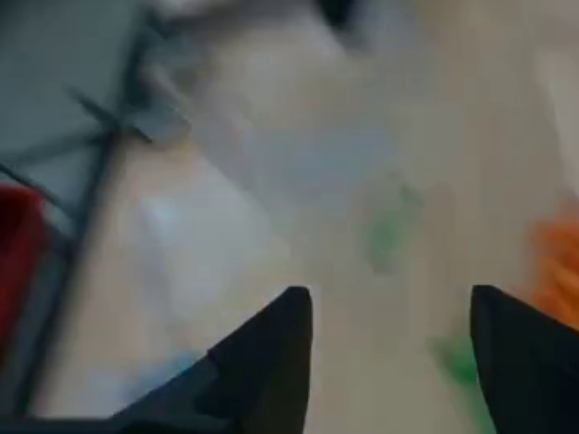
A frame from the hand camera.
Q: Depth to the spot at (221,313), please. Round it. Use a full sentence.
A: The spot at (221,313) has a depth from the camera of 45 centimetres.
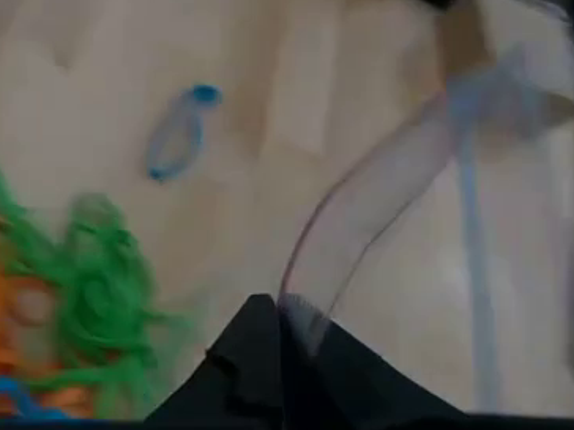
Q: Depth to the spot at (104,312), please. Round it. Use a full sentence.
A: The spot at (104,312) has a depth from the camera of 23 centimetres.
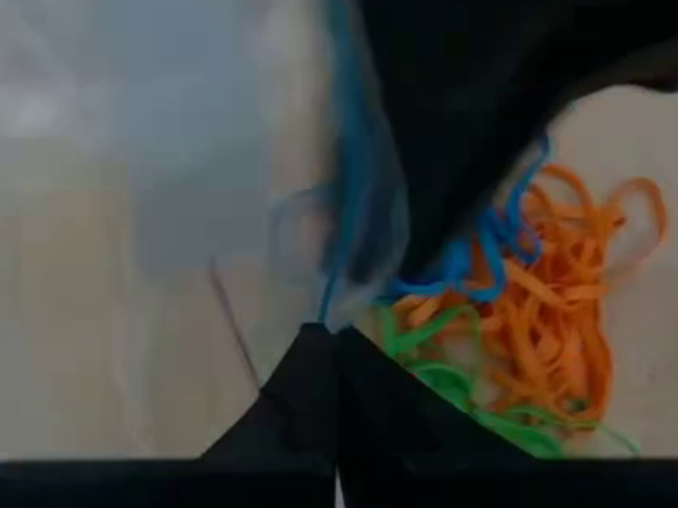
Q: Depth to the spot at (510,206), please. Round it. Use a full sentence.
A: The spot at (510,206) has a depth from the camera of 28 centimetres.
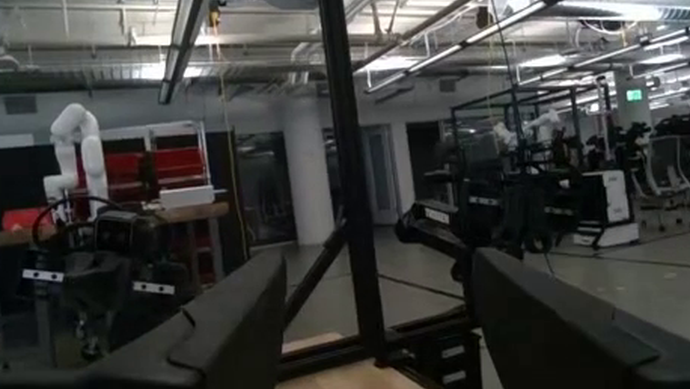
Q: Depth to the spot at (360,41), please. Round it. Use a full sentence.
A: The spot at (360,41) has a depth from the camera of 451 centimetres.
